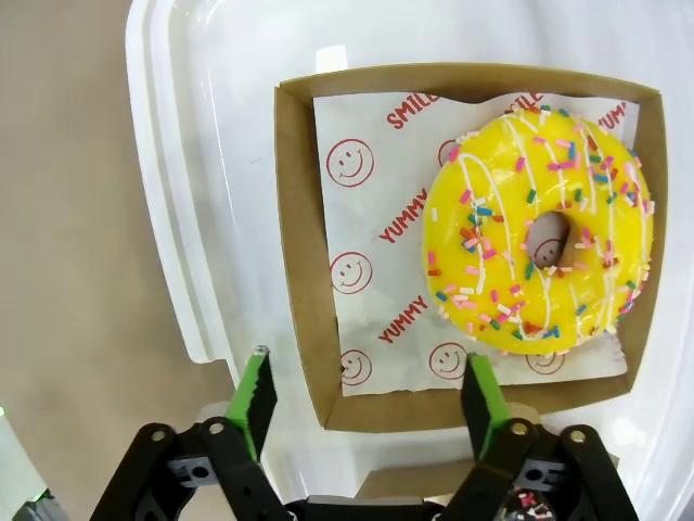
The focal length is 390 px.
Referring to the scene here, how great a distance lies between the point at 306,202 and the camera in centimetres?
13.9

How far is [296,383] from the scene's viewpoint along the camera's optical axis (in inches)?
7.08

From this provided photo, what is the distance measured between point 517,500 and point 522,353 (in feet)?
0.277

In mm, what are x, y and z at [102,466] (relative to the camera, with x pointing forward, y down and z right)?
(230, 149, -186)

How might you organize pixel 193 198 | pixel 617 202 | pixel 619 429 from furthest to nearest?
pixel 619 429, pixel 193 198, pixel 617 202

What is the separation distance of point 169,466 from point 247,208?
0.103 meters

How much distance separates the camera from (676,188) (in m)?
0.140

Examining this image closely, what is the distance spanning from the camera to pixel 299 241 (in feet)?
0.450

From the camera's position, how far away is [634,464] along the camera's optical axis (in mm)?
188

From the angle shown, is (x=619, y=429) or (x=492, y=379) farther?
(x=619, y=429)

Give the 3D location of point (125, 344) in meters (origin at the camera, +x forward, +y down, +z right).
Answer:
(0.191, 0.041, -0.123)

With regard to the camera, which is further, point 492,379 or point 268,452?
point 268,452

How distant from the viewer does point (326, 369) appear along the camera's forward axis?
158 millimetres

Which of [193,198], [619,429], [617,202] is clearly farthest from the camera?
[619,429]

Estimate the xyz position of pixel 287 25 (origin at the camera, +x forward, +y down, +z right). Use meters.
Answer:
(0.132, -0.096, -0.024)

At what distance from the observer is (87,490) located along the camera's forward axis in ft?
0.805

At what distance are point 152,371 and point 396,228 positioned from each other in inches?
6.00

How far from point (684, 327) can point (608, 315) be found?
0.097 m

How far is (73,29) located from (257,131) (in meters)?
0.130

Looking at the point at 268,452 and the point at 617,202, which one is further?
the point at 268,452

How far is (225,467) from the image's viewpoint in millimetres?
84

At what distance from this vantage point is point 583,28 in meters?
0.124

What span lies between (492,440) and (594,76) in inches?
4.87
